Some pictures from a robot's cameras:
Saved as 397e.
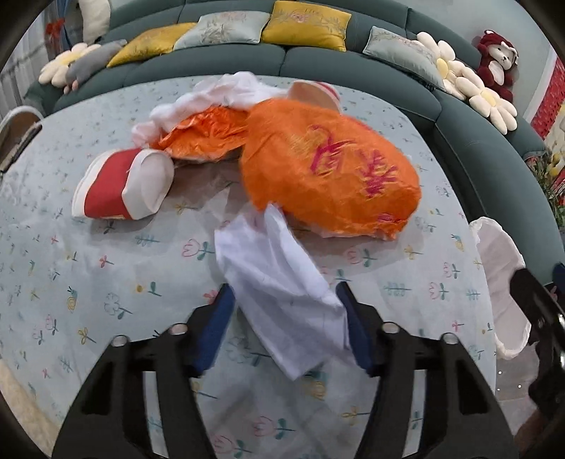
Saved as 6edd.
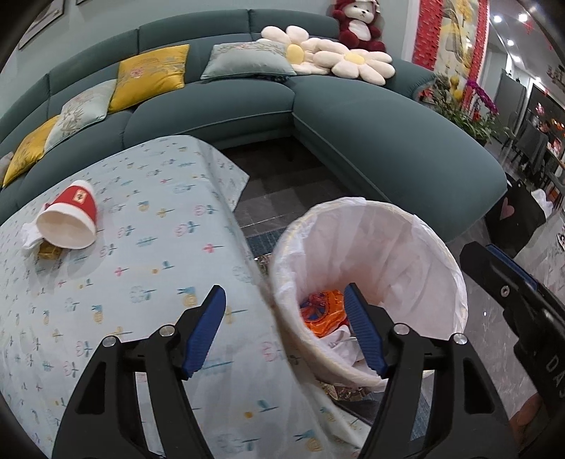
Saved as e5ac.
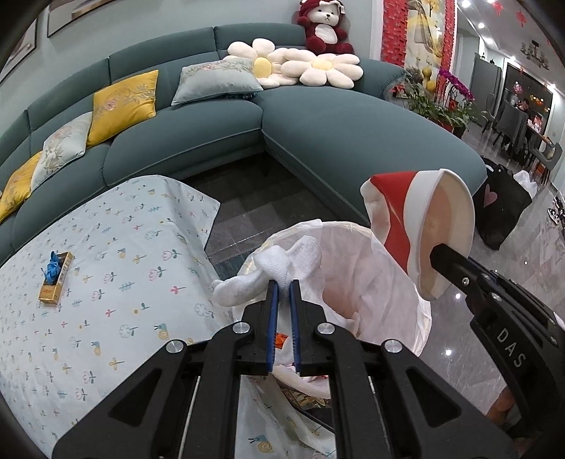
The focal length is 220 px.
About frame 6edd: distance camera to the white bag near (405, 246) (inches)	11.7
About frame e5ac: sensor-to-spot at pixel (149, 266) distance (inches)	8.6
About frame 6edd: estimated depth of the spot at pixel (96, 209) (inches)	8.3
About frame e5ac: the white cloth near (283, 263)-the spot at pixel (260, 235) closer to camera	white cloth near (283, 263)
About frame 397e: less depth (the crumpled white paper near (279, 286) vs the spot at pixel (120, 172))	crumpled white paper near (279, 286)
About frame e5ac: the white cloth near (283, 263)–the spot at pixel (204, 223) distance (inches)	15.0
